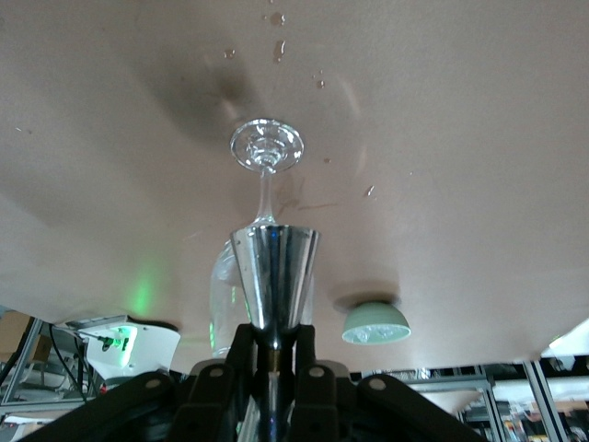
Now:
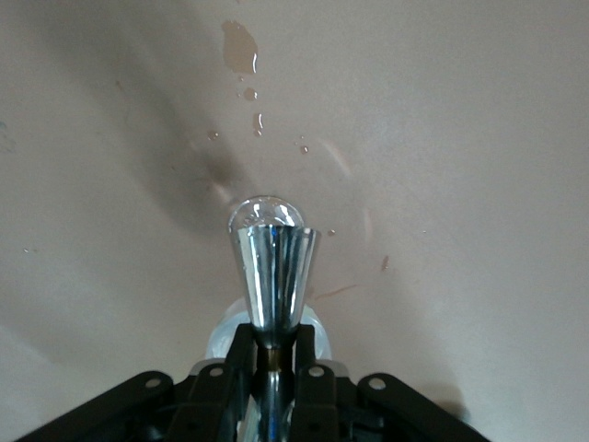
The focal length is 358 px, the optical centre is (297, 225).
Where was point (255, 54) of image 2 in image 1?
out of view
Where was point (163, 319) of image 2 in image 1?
[156, 206]
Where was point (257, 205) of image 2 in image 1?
[262, 127]
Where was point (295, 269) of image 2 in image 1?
moved
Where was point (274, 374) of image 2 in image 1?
moved
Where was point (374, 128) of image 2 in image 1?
[394, 76]
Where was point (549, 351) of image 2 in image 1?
[479, 270]
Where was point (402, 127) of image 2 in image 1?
[422, 80]
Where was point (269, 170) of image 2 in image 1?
[281, 97]
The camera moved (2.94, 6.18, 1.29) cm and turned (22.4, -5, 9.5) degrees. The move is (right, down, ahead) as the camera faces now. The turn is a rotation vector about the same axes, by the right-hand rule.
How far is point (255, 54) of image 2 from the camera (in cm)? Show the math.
Same point in image 1: out of view, so can't triangulate
Depth by eye: about 25.0 cm
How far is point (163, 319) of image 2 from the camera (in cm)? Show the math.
Same point in image 1: (156, 206)
Lens distortion: small
Corrected for the turn = (156, 206) rotated by (-22.4, 5, -9.5) degrees = (193, 371)
Disparity in y = 371 - 319 = 52 px
Pixels from centre = 371 - 225 = 146 px
Depth = (focal length * move down - pixels from centre * move ahead) / disparity = (358 * 6.18 - 146 * 1.29) / 52 = (2212.44 - 188.34) / 52 = 2024.1 / 52 = 38.9 cm
